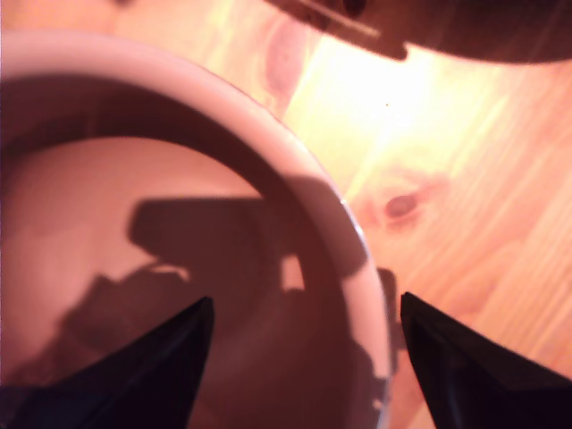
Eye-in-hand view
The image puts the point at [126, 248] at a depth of 22 cm.
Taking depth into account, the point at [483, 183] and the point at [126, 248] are 20 cm apart.
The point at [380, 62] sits 21 cm from the camera.
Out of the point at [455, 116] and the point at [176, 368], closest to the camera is the point at [176, 368].
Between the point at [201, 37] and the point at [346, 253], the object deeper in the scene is the point at [201, 37].
